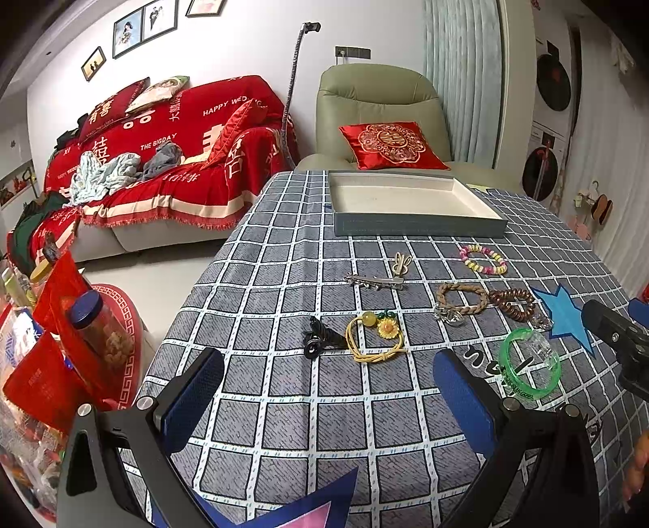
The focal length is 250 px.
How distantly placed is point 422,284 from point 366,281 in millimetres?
64

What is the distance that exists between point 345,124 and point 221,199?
29.16 inches

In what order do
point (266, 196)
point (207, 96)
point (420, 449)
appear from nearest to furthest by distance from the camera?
point (420, 449), point (266, 196), point (207, 96)

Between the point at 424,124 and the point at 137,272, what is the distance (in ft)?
6.12

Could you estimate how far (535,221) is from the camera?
1.358 ft

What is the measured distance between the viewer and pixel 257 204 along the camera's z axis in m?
0.42

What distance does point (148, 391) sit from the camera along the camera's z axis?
153 mm

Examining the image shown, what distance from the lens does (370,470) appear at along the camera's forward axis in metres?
0.12

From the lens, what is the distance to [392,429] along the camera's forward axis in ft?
0.48

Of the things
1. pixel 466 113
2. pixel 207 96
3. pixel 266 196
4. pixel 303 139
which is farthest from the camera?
pixel 303 139

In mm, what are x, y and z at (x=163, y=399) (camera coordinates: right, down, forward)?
(-56, 41, 65)

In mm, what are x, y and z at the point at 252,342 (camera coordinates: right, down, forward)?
(-67, 58, 211)

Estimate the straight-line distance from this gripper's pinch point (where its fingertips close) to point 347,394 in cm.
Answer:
6.7

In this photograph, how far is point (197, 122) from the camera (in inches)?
47.88

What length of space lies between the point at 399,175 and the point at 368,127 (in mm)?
740

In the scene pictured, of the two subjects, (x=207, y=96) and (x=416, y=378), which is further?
(x=207, y=96)

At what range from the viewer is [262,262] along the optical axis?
0.991 ft

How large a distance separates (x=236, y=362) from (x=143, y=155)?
1793 millimetres

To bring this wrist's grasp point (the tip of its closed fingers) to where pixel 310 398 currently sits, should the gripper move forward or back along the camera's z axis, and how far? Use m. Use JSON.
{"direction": "forward", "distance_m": 0.039}

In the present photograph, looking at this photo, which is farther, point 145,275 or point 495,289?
point 145,275

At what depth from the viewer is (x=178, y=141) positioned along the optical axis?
1.24 meters

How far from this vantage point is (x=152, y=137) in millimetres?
1183

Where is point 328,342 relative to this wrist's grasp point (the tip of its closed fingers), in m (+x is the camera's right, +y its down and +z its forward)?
(0.001, 0.019, 0.070)

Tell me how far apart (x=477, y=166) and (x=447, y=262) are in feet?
3.30

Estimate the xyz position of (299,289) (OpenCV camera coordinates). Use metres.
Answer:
(-0.029, 0.012, 0.259)

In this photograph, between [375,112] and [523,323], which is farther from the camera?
[375,112]

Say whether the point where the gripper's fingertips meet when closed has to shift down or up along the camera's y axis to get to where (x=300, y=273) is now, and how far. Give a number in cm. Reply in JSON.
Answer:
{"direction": "up", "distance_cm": 3.9}
